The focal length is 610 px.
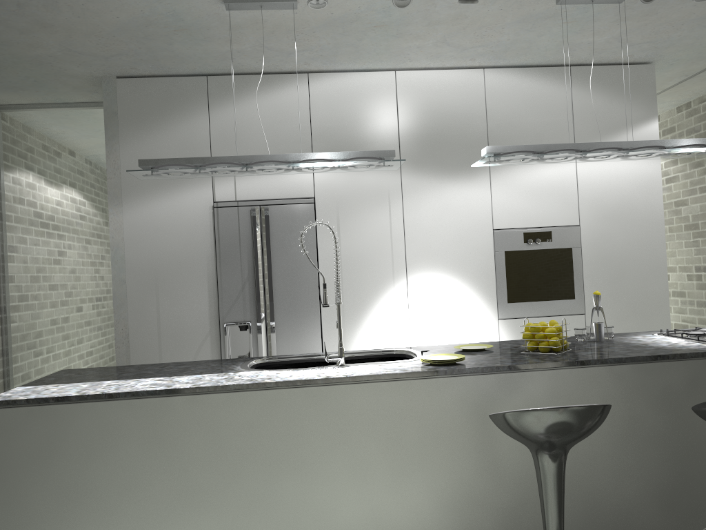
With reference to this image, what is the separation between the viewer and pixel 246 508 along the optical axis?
2.70 meters

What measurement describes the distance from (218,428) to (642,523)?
2009 millimetres

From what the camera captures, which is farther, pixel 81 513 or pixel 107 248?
pixel 107 248

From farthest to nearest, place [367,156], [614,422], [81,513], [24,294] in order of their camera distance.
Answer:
1. [24,294]
2. [367,156]
3. [614,422]
4. [81,513]

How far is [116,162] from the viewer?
14.9 ft

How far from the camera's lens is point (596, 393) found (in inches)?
112

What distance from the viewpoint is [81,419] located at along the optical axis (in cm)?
264

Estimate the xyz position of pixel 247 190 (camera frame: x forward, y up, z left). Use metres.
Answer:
(4.60, 0.56, 0.80)

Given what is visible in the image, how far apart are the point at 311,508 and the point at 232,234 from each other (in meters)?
2.36

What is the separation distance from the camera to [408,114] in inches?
186

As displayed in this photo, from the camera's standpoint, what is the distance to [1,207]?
16.7 feet

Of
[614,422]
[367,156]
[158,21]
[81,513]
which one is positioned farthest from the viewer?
[158,21]

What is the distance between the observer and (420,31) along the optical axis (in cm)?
401

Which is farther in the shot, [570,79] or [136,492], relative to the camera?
[570,79]

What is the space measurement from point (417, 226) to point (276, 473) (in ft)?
8.17

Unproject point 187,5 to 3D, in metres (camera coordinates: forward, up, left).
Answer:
(3.46, 1.46, 0.94)

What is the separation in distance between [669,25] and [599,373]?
2696 mm

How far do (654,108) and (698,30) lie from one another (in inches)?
29.1

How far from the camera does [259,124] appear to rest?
462cm

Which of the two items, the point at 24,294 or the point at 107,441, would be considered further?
the point at 24,294

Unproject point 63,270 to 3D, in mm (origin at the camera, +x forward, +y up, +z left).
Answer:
(5110, -49, 2423)

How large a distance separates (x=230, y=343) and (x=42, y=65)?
237 centimetres

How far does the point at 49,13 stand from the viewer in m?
3.46
